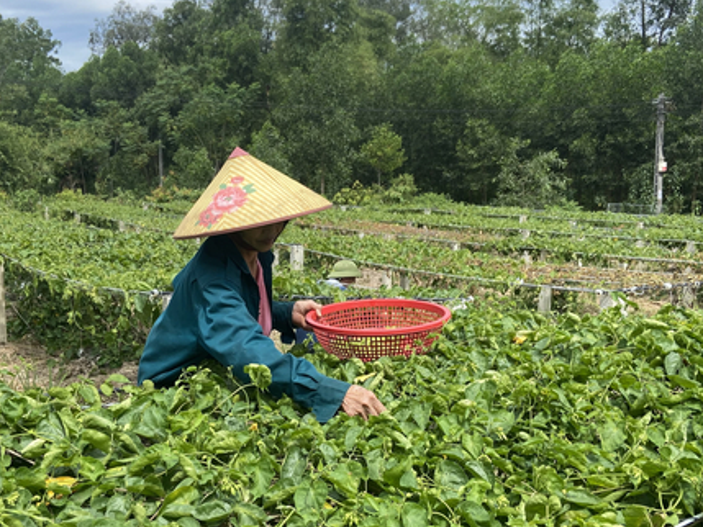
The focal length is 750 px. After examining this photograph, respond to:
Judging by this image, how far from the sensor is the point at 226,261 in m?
2.70

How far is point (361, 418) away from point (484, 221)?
2008 centimetres

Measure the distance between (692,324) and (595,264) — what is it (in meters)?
9.50

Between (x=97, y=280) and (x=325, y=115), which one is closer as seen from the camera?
(x=97, y=280)

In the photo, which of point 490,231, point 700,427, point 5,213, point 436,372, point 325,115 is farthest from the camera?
point 325,115

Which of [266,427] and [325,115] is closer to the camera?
[266,427]

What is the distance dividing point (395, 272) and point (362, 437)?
8.42 meters

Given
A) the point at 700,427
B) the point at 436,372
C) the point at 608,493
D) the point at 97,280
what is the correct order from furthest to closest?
the point at 97,280
the point at 436,372
the point at 700,427
the point at 608,493

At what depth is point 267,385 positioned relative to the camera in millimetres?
2248

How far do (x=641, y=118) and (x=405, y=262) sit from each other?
26990 millimetres

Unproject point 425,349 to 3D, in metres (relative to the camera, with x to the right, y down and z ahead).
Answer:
(0.29, 0.34, 2.95)

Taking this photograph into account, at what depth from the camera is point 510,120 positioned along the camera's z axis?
3763cm

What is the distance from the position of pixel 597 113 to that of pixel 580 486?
3592 centimetres

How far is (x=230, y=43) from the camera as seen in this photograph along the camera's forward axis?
2016 inches

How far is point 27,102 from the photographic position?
57.7m

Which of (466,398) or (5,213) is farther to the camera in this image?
(5,213)

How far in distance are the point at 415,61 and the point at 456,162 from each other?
282 inches

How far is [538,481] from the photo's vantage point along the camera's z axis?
176 centimetres

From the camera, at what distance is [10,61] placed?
73.2 metres

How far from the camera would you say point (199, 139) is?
46900mm

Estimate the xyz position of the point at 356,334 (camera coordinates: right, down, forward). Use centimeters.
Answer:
(2, 26, 277)

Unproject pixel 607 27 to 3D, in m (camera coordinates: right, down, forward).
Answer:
(15.01, -13.86, 46.11)

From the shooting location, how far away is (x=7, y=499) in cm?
157
